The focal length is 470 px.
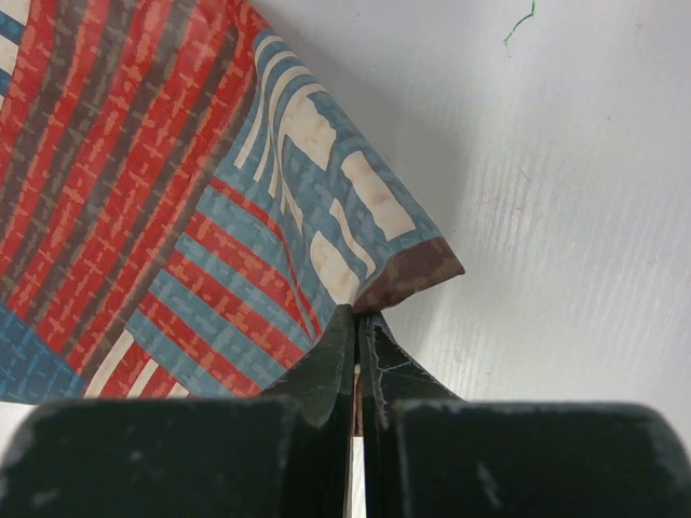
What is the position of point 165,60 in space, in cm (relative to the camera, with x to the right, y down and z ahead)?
(-7.6, -8.4, 20.0)

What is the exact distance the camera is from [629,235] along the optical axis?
0.187 m

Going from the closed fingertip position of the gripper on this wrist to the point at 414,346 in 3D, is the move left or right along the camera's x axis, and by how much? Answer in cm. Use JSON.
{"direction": "right", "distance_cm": 2.9}

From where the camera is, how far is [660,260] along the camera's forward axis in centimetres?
18.7

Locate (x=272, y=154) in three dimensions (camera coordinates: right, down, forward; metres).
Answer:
(-0.030, -0.043, 0.195)

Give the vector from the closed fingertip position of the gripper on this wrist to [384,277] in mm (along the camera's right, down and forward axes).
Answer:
(7, -12, -17)

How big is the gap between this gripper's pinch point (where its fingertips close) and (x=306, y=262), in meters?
0.035

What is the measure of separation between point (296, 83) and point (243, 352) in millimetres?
120

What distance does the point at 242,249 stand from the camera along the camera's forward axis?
0.209m

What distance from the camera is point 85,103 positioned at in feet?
0.687

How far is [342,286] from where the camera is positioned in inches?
5.78

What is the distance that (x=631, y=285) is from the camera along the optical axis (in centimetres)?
19.3

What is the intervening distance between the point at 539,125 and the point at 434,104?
1.66 inches

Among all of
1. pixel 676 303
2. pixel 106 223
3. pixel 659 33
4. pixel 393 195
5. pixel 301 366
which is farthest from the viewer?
pixel 106 223

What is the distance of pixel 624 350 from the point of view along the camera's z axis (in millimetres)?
202

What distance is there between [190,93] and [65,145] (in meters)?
0.066

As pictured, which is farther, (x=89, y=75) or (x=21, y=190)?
(x=21, y=190)

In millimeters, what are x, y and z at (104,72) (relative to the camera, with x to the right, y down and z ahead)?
(-104, -81, 205)

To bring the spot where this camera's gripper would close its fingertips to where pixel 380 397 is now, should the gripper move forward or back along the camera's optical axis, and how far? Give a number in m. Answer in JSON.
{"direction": "back", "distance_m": 0.073}

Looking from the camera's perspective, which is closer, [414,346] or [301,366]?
[301,366]

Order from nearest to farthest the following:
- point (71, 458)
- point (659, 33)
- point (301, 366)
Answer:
point (71, 458) < point (301, 366) < point (659, 33)

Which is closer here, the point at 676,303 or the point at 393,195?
the point at 393,195

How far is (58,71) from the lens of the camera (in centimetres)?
20.7

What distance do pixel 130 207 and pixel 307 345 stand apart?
10.4 cm

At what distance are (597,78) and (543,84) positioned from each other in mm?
19

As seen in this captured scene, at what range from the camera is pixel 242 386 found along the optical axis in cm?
21.9

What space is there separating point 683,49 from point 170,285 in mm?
231
